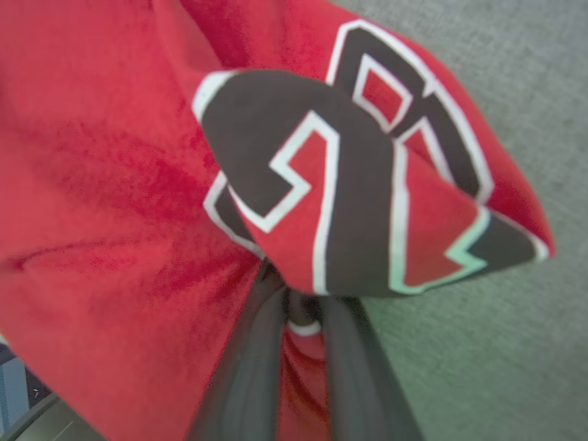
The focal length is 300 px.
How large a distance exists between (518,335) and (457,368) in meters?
0.02

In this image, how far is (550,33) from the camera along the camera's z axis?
0.07 metres

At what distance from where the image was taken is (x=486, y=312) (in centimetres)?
8.9

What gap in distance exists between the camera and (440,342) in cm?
9.4

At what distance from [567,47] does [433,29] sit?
36 mm

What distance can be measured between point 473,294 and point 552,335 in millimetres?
28

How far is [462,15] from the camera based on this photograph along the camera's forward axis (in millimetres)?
77

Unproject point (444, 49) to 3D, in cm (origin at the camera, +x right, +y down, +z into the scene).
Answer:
(4.1, -4.7, 7.9)

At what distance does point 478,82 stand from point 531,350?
8.2 cm

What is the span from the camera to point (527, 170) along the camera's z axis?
0.08 meters

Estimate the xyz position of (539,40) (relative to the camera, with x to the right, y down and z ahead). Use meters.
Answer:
(0.066, -0.048, 0.075)

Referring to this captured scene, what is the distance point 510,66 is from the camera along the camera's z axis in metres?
0.08

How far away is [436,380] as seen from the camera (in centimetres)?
9.7

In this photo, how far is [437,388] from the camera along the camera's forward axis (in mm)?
98

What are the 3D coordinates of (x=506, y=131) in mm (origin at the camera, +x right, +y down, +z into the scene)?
(59, -24, 80)

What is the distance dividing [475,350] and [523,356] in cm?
1.5

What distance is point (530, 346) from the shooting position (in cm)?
8.9
